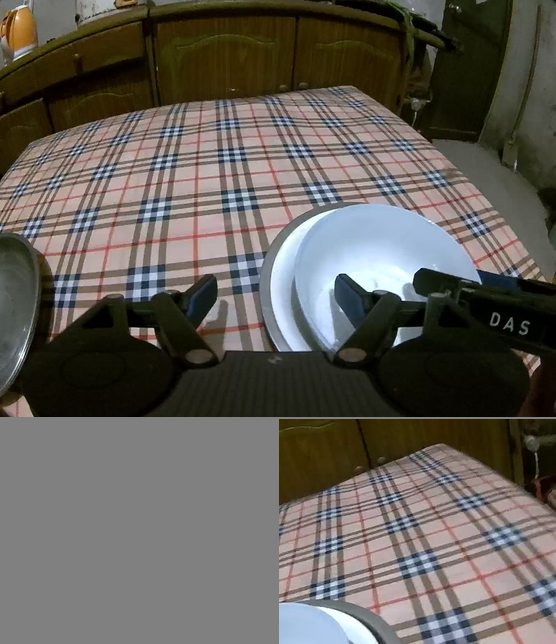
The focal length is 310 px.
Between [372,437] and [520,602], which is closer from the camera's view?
[520,602]

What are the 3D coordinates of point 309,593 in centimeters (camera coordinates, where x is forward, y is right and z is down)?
(31.4, -11.8, 6.6)

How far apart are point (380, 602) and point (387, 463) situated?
52.9 centimetres

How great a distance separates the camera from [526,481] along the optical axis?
3.393ft

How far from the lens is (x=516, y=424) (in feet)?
2.588

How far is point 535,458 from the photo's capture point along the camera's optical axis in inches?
31.01

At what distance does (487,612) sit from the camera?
0.803ft

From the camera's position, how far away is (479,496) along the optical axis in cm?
43.6

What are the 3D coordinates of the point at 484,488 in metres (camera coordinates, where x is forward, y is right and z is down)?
(0.457, 0.101, -0.069)

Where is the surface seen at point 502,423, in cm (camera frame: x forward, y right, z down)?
(76.4, 23.1, -29.7)

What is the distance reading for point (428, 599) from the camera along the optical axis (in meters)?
0.271

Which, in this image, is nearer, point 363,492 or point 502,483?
point 502,483

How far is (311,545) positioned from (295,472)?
1.249 ft

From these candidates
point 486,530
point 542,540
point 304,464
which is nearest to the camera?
point 542,540

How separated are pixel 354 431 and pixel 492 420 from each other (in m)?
0.349

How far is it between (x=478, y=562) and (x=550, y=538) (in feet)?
0.292

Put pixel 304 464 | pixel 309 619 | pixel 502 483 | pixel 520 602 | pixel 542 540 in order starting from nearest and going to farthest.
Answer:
pixel 309 619
pixel 520 602
pixel 542 540
pixel 502 483
pixel 304 464

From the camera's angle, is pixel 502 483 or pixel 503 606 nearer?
pixel 503 606

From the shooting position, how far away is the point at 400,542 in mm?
371

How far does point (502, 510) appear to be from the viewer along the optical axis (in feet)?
1.273

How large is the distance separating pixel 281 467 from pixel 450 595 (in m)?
0.606

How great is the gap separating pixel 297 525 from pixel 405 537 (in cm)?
20.6

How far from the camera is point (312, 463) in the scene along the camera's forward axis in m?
0.716
